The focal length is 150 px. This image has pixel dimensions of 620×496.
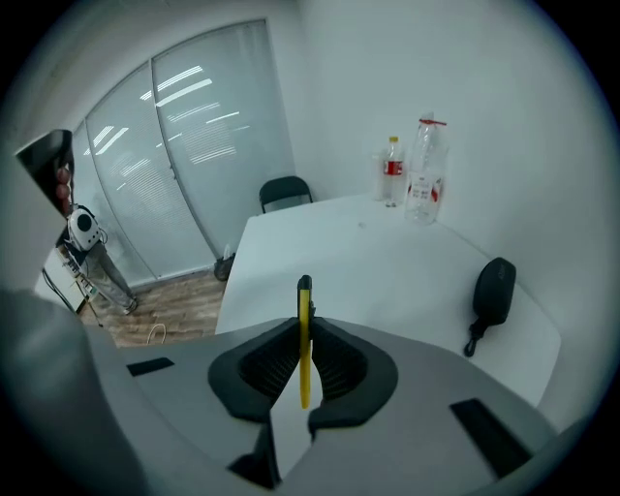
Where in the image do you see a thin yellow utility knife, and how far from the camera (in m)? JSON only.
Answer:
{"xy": [303, 335], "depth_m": 0.097}

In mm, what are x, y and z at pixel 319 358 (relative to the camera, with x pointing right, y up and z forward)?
(7, -77, 86)

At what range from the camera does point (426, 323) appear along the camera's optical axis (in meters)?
0.171

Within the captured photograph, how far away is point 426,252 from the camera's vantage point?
284 millimetres

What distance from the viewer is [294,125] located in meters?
1.022

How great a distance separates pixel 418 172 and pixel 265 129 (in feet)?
4.097

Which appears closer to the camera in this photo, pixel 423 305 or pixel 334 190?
pixel 423 305

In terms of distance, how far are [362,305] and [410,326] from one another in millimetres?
81

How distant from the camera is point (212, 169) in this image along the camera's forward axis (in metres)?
1.088

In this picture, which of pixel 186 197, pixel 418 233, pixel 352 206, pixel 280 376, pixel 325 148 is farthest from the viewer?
pixel 186 197

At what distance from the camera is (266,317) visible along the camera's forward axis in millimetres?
229

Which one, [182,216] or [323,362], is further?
[182,216]

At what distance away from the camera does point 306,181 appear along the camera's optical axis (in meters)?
1.294

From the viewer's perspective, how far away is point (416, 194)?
334 mm

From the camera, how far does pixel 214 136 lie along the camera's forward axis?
94.6cm

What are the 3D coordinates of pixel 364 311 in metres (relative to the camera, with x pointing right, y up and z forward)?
(0.090, -0.104, 0.213)

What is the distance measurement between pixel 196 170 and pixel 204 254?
90.3 centimetres

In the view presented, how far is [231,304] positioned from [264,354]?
0.242m
